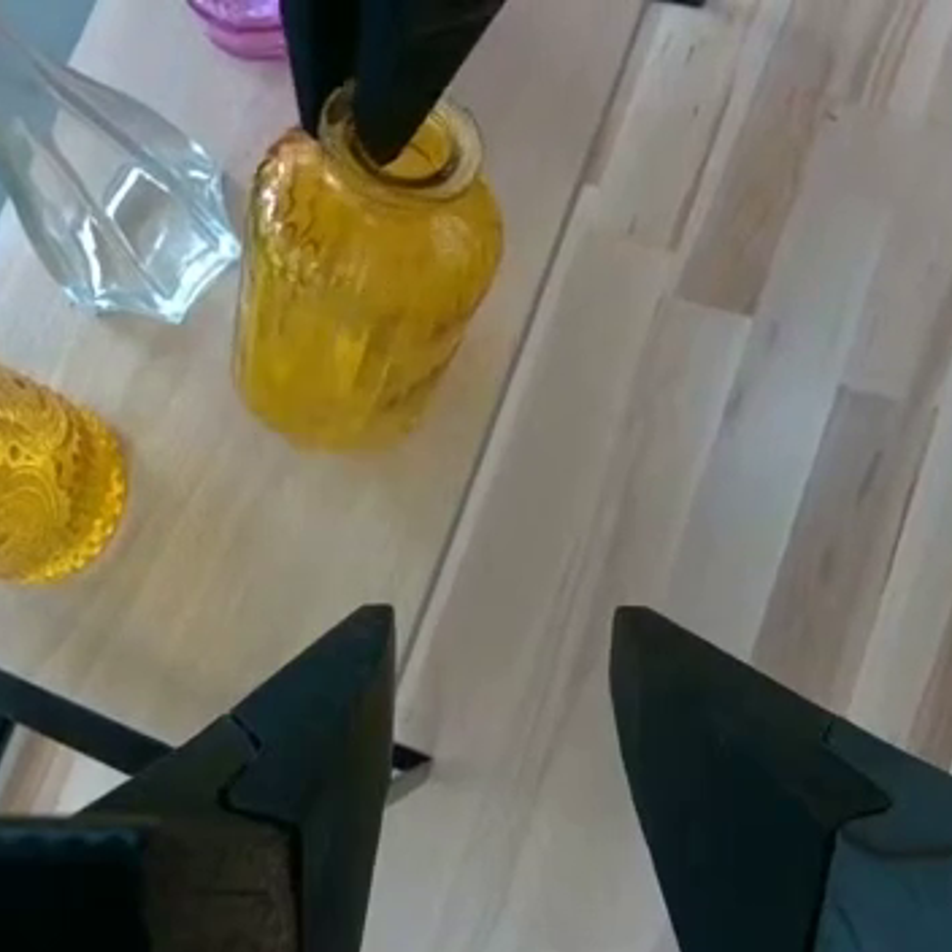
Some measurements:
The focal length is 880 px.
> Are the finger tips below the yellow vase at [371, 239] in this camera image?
Yes
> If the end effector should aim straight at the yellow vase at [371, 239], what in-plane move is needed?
Left: 1.0 in, up: 1.7 in
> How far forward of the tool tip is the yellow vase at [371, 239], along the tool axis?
3.9 in
